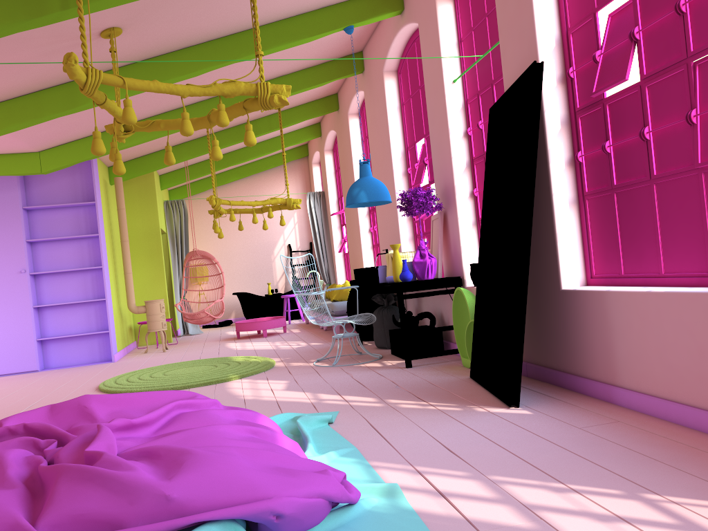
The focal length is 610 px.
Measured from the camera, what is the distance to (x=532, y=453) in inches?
119

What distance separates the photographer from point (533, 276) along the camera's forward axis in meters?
4.65

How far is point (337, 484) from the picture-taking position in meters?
2.33

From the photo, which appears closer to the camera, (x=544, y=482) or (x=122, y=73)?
(x=544, y=482)

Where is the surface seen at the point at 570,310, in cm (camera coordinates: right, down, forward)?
(148, 26, 419)

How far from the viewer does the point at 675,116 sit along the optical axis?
336 cm

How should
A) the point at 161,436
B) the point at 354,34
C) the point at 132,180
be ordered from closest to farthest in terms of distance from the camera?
the point at 161,436, the point at 354,34, the point at 132,180

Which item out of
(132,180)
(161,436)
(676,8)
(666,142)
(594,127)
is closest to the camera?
(161,436)

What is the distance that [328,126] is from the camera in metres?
12.0

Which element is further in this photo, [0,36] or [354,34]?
[354,34]

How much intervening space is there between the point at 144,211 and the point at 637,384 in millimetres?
9451

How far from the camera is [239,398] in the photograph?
5.21m

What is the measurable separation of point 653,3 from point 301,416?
126 inches

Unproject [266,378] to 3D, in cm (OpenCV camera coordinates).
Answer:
(-87, 105, 610)

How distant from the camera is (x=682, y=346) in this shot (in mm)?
3192

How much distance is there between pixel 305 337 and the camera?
968 centimetres

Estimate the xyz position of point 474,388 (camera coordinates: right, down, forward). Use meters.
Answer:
(0.91, 0.88, 4.64)

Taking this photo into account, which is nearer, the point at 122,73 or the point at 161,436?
the point at 161,436

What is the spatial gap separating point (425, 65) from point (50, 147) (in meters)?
4.99

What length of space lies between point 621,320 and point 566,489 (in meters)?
1.47

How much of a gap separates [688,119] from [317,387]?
11.4 ft

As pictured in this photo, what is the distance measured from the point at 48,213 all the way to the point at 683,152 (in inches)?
331

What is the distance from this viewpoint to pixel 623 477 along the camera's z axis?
8.52ft
